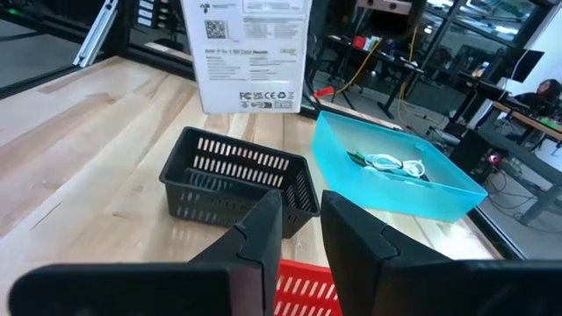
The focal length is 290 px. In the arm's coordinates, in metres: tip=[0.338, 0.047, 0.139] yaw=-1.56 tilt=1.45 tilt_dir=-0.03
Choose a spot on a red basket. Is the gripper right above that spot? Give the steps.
Red basket: pixel (305, 293)
Spot straight below the gripper: below the image
Error right in the image ≈ 0.047 m
Error up in the image ≈ 0.058 m
Image right, in the arm's axes = (cos(yaw), sin(yaw)) = (cos(-1.56), sin(-1.56)) = (0.011, -1.000)
Image up, in the arm's axes = (-sin(yaw), cos(yaw)) = (1.000, 0.011)
Move = error right × image right + error up × image up = 0.047 × (0.011, -1.000) + 0.058 × (1.000, 0.011) = (0.059, -0.046) m
New position = tip + move = (0.338, 0.047) + (0.059, -0.046) = (0.397, 0.001) m
Length of the move = √(0.059² + (-0.046)²) = 0.075 m
Lined up (within 0.02 m)? 0.075 ≥ 0.02, so no
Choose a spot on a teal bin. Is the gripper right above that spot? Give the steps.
Teal bin: pixel (442, 198)
Spot straight below the gripper: below the image
Error right in the image ≈ 0.284 m
Error up in the image ≈ 0.264 m
Image right, in the arm's axes = (cos(yaw), sin(yaw)) = (cos(-1.56), sin(-1.56)) = (0.011, -1.000)
Image up, in the arm's axes = (-sin(yaw), cos(yaw)) = (1.000, 0.011)
Move = error right × image right + error up × image up = 0.284 × (0.011, -1.000) + 0.264 × (1.000, 0.011) = (0.267, -0.281) m
New position = tip + move = (0.338, 0.047) + (0.267, -0.281) = (0.605, -0.234) m
Length of the move = √(0.267² + (-0.281)²) = 0.388 m
Lined up (within 0.02 m)? 0.388 ≥ 0.02, so no
